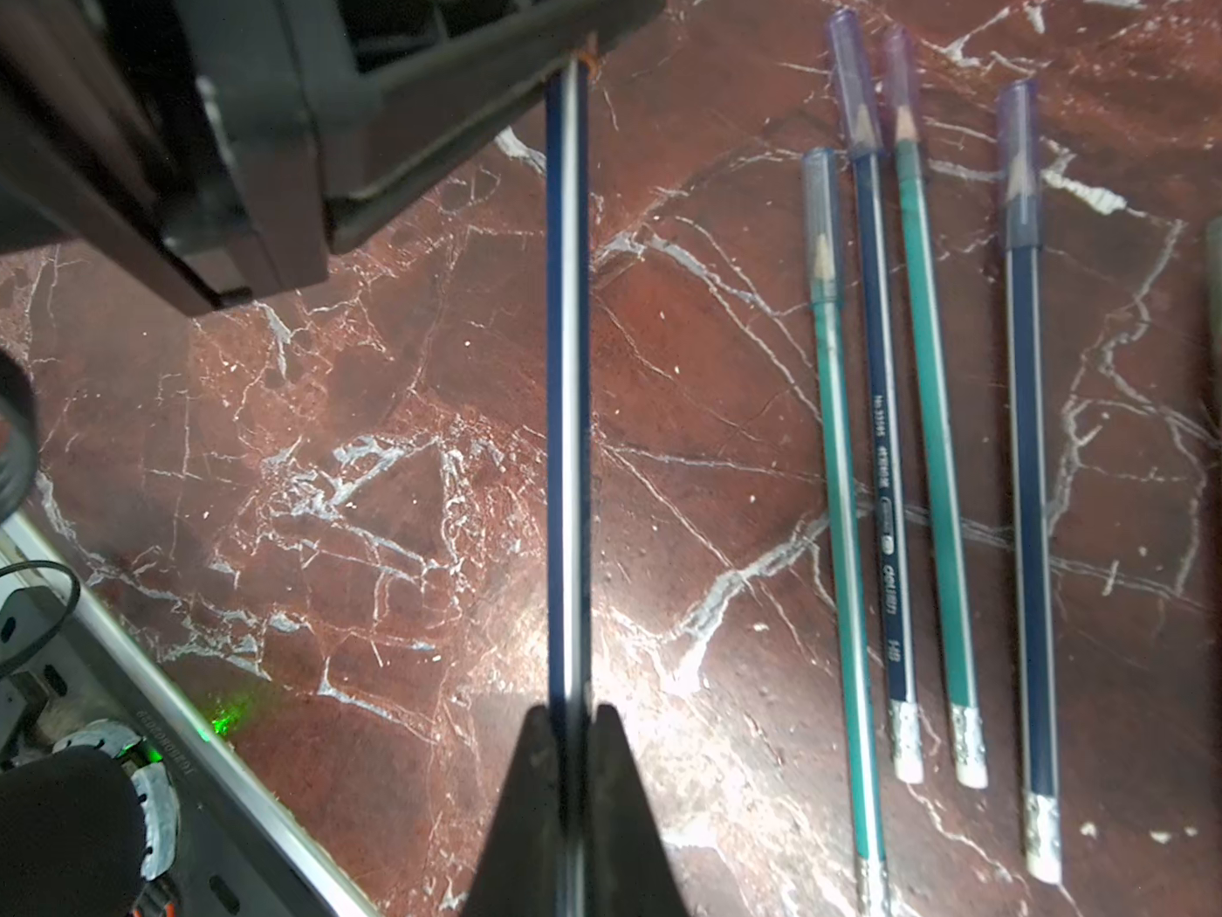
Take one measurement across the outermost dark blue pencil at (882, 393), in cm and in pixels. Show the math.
Physical size ≈ 21.7 cm
Edge pixels: (848, 9), (918, 782)
Size in pixels = sqrt((918 - 848)^2 + (782 - 9)^2) = 776 px
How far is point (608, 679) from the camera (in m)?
0.19
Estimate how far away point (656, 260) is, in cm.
20.2
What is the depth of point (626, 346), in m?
0.20
